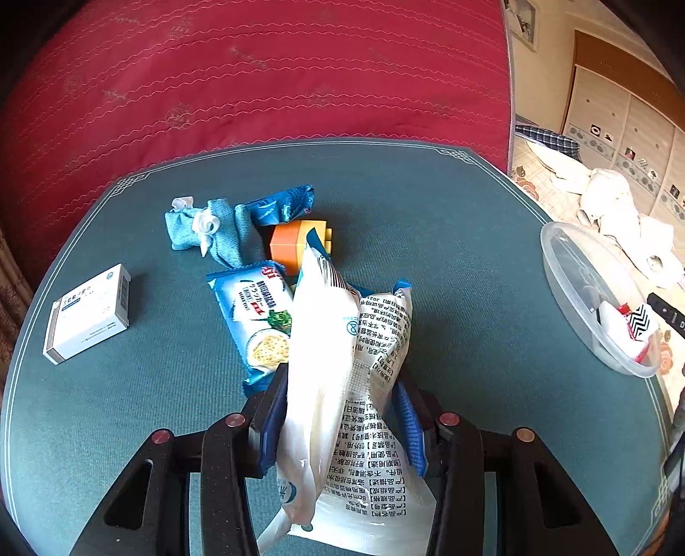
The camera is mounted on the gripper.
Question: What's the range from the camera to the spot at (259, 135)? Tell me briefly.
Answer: In camera coordinates, the spot at (259, 135) has a depth of 469mm.

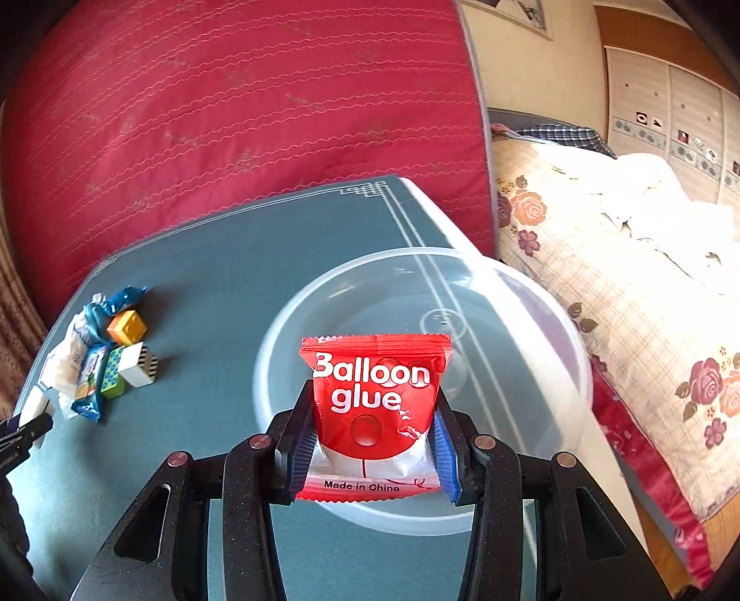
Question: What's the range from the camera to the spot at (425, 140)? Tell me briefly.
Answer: In camera coordinates, the spot at (425, 140) has a depth of 602mm.

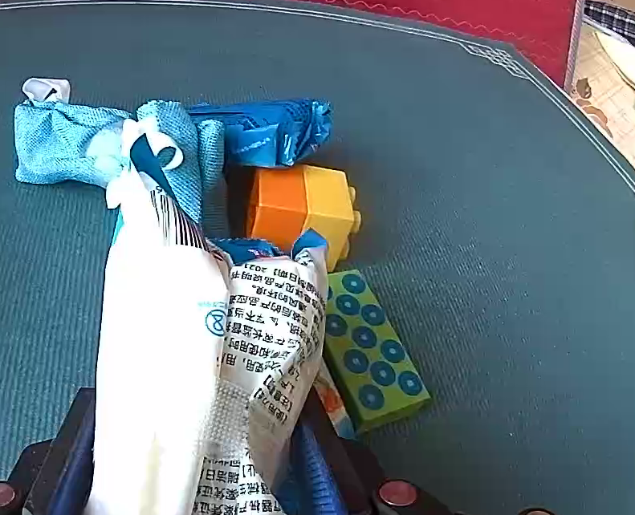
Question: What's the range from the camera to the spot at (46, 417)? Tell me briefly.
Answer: In camera coordinates, the spot at (46, 417) has a depth of 135mm.

